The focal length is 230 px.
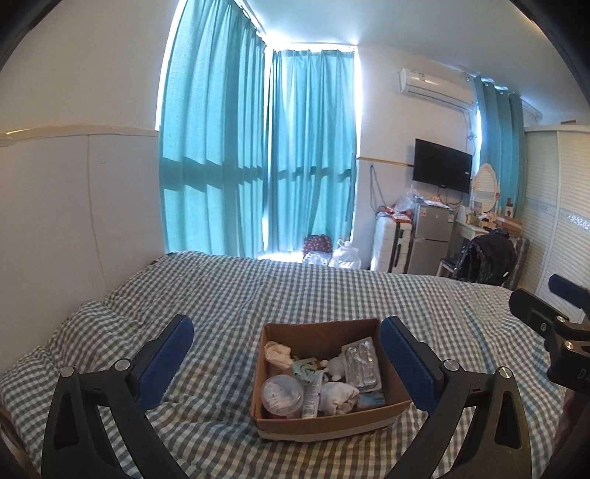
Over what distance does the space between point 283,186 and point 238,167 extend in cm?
88.9

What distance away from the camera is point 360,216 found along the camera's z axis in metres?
2.21

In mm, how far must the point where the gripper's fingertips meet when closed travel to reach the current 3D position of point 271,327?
272

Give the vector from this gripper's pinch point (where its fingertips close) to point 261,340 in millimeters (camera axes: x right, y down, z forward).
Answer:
(-40, 107, 216)

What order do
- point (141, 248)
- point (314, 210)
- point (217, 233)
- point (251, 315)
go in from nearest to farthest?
point (251, 315)
point (141, 248)
point (217, 233)
point (314, 210)

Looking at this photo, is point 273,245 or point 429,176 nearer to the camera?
point 429,176

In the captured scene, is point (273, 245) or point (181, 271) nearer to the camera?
point (181, 271)

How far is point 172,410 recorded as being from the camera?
284mm

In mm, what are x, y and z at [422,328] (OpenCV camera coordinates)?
(334, 187, 462)

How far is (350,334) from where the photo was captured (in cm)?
39.2

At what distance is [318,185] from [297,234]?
59.1 cm

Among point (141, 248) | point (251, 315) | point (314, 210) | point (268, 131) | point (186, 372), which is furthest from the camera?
point (314, 210)

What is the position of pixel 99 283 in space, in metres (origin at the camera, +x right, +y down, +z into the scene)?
(-0.559, 0.094, 0.506)

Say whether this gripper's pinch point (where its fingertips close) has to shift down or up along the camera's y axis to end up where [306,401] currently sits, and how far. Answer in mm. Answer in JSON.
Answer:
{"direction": "down", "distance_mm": 188}

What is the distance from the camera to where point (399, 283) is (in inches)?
25.03

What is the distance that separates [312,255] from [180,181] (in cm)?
142.1

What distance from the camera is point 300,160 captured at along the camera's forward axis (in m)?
2.22

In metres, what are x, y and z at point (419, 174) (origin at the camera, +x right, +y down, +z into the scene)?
(1.302, -0.760, 1.852)

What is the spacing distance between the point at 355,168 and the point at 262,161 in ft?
3.07

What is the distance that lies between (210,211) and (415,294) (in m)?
1.13

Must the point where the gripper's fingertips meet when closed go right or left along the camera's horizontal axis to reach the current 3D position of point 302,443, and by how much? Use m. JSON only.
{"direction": "right", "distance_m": 0.026}

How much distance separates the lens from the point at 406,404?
0.22 metres

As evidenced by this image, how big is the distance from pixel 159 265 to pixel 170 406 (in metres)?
0.53

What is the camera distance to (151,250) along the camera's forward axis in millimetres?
751

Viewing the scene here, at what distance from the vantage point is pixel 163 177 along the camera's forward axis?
85.1cm

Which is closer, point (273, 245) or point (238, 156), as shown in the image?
point (238, 156)

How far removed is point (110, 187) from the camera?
518 mm
